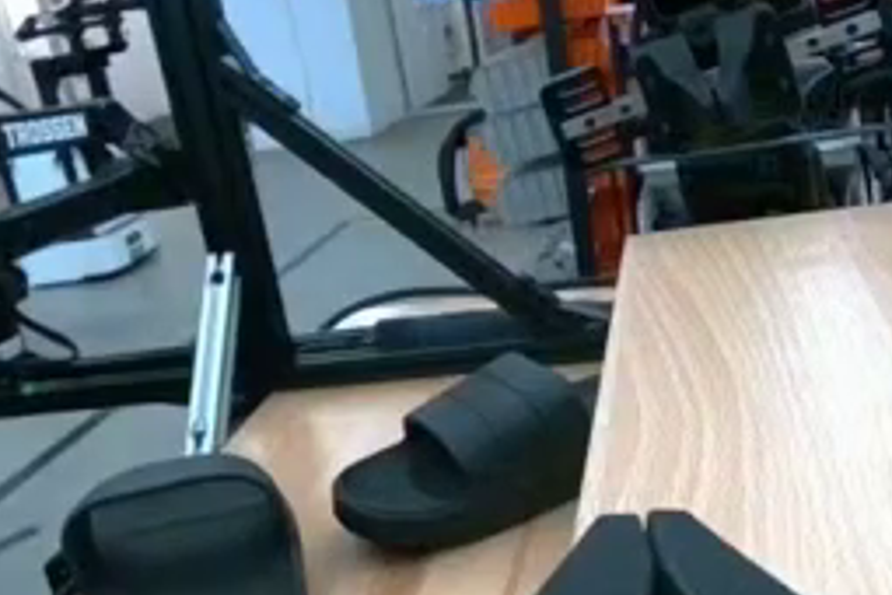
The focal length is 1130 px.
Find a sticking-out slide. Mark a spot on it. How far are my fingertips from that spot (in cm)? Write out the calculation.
Where the fingertips would meet: at (639, 552), depth: about 10.9 cm
Sticking-out slide: at (480, 467), depth: about 55.5 cm
Forward = object depth - fingertip depth = 55.5 - 10.9 = 44.6 cm
Right of the fingertips: about -3.4 cm
Down from the fingertips: about 3.4 cm
Total distance = sqrt(forward^2 + right^2 + down^2) = sqrt(44.6^2 + (-3.4)^2 + 3.4^2) = 44.9 cm
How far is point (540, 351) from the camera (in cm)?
76.7
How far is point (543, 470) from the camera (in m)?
0.568
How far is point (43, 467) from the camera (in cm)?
274.5
